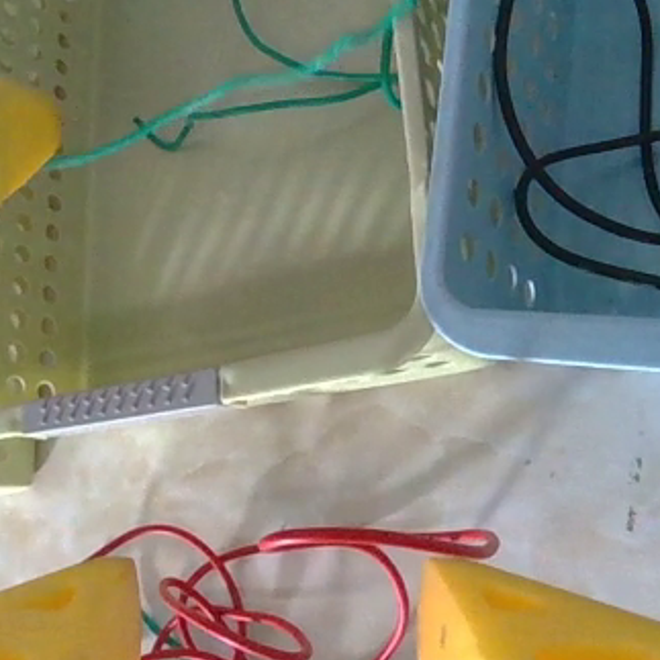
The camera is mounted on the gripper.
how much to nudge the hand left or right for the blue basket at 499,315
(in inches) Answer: 2.0 inches right
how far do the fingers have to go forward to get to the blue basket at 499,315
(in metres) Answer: ~0.090 metres
